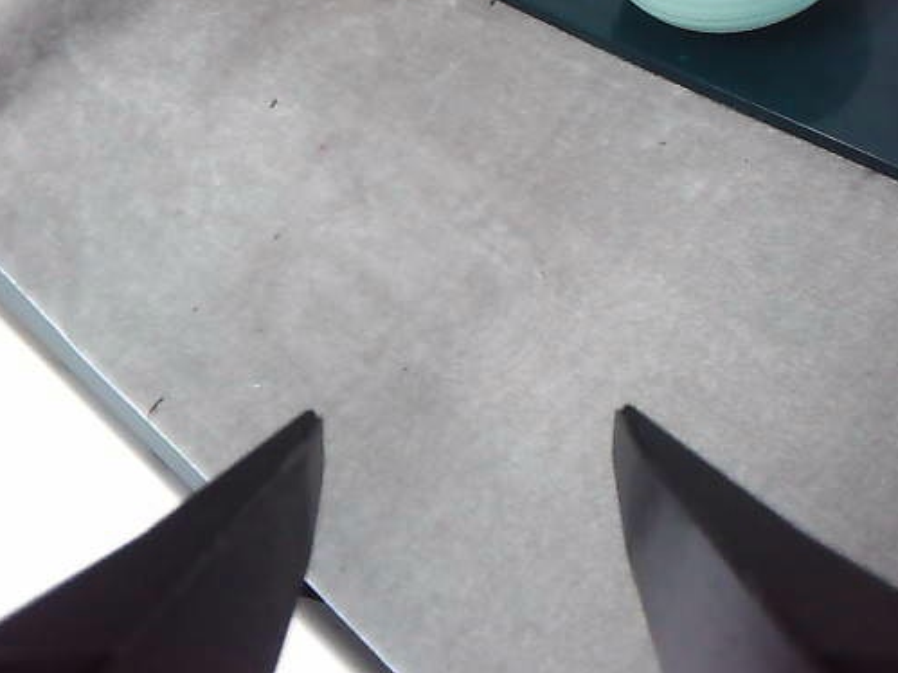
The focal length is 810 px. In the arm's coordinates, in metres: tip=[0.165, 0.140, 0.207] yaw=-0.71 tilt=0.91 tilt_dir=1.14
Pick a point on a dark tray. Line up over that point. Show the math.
Dark tray: pixel (895, 72)
Where the gripper would land: (640, 573)
Error right in the image ≈ 0.118 m
Error up in the image ≈ 0.180 m
Image right, in the arm's axes = (cos(yaw), sin(yaw)) = (cos(-0.71), sin(-0.71)) = (0.758, -0.652)
Image up, in the arm's axes = (-sin(yaw), cos(yaw)) = (0.652, 0.758)
Move = error right · image right + error up · image up = 0.118 · (0.758, -0.652) + 0.180 · (0.652, 0.758) = (0.207, 0.060) m
Goal = tip + move = (0.165, 0.140) + (0.207, 0.060) = (0.372, 0.200) m
Distance to move = √(0.207² + 0.060²) = 0.216 m
Already lined up (within 0.02 m)? 0.216 ≥ 0.02, so no
